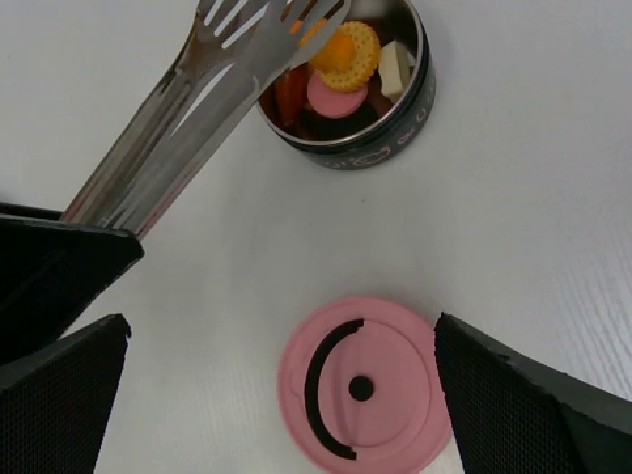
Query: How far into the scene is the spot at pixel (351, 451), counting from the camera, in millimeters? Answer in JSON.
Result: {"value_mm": 332}
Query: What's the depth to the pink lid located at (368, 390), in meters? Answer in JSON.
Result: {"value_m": 0.336}
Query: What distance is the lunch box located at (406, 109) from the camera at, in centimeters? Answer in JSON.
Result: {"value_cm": 32.9}
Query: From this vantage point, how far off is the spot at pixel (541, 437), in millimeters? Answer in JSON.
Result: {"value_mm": 89}
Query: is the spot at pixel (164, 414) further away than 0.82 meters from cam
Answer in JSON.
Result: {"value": false}
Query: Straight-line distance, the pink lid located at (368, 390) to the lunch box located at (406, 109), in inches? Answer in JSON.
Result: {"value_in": 7.2}
